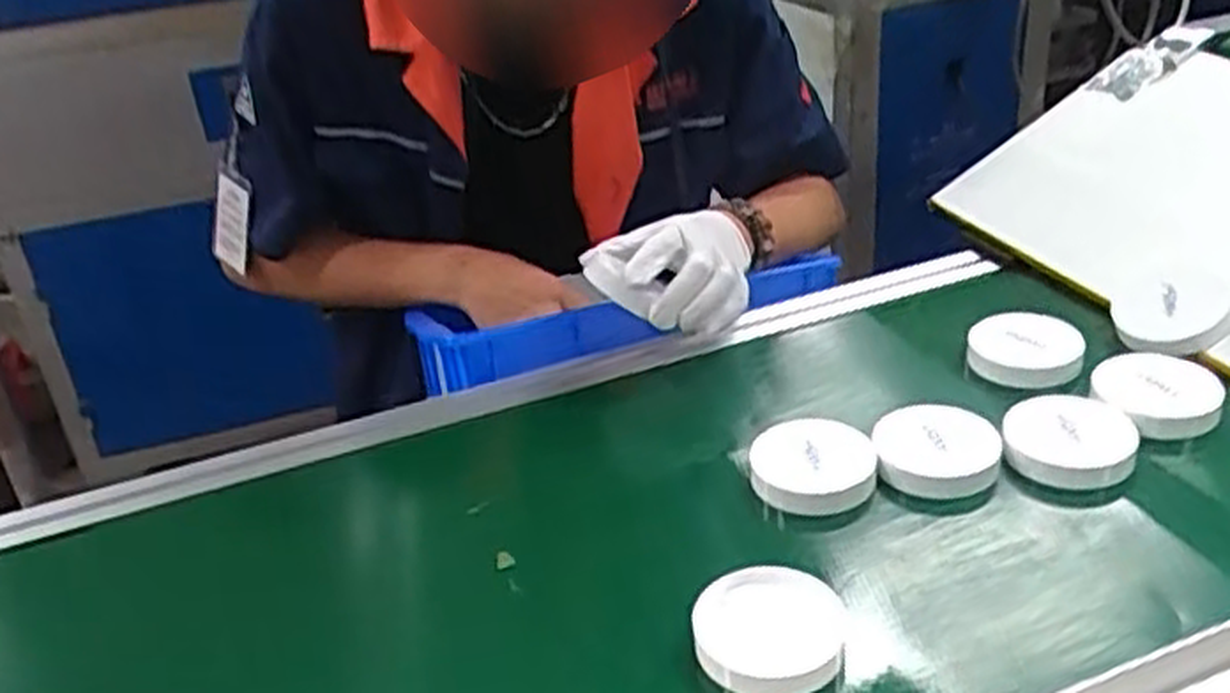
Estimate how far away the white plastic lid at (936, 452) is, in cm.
67.6
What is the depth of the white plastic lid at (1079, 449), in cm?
68.0
